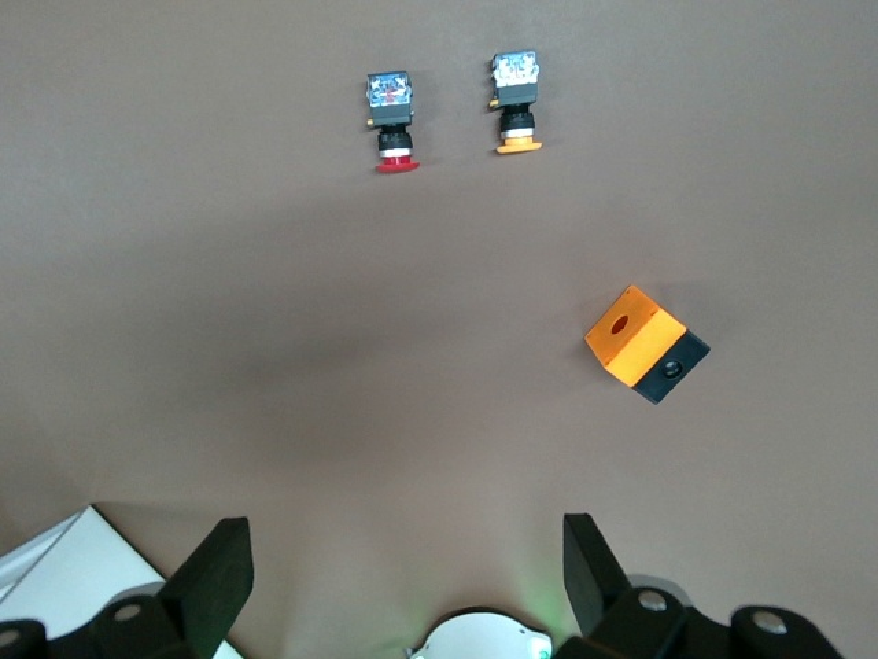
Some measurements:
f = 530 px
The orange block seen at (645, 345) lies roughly 14.2 inches from the fingertips.
